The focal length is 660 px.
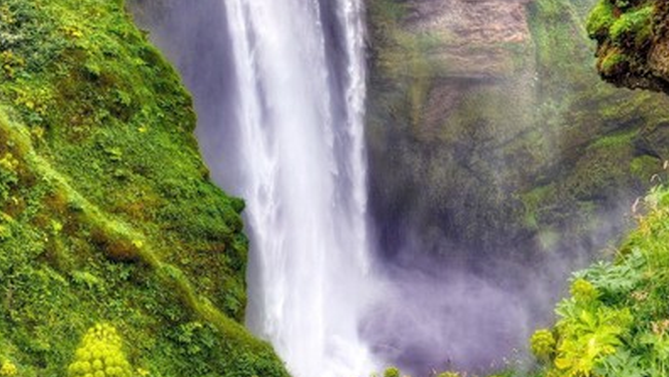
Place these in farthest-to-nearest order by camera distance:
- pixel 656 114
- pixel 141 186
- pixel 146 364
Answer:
pixel 656 114, pixel 141 186, pixel 146 364

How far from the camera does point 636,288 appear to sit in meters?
5.39

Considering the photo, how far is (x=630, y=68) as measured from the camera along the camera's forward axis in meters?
11.4

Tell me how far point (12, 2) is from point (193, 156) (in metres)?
4.41

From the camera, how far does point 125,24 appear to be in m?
14.9

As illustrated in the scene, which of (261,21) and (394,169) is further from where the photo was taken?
(394,169)

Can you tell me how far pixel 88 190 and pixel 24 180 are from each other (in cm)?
189

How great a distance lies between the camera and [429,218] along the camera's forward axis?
3734cm

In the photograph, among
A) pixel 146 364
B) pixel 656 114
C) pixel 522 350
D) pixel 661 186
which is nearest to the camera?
pixel 661 186

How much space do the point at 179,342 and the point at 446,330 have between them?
76.6 feet

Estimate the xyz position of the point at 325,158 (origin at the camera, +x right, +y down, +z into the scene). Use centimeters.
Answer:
(-31, -151, 3216)

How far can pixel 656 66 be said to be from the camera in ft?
34.4

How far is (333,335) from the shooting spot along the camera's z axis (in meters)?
29.6

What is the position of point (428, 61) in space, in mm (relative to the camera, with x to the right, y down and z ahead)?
(5803, -7778, 39510)

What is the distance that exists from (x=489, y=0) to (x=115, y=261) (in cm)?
3498

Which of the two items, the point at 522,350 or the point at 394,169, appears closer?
the point at 522,350

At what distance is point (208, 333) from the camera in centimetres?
1179

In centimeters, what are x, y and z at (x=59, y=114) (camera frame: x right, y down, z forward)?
(-478, -137, 1260)

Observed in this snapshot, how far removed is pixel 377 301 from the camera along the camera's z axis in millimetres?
33248

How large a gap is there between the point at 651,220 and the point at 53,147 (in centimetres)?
995

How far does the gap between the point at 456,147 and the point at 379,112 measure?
5.07m

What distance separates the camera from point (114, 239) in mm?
11204

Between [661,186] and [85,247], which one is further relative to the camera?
[85,247]
